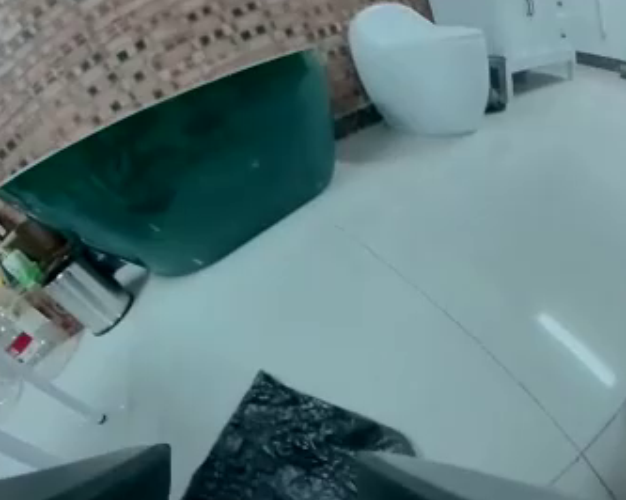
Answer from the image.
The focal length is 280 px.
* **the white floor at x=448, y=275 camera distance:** 65.2 centimeters
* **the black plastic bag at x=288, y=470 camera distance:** 36.8 centimeters
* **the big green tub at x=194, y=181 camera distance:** 82.2 centimeters
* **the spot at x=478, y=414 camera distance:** 39.0 centimeters
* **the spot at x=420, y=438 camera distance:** 38.4 centimeters
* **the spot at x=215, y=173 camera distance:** 85.2 centimeters
